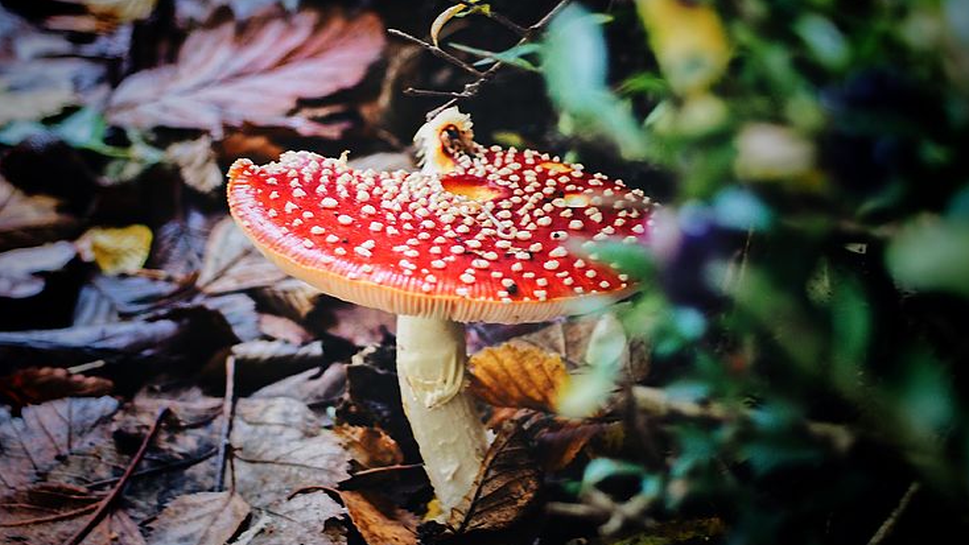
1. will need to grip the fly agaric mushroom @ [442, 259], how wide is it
Roughly 12.5 cm.
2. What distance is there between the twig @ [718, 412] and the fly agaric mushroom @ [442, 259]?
Roughly 9.3 cm.
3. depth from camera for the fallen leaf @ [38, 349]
Roughly 37.5 cm.
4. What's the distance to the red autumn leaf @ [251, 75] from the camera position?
Roughly 37.4 cm.
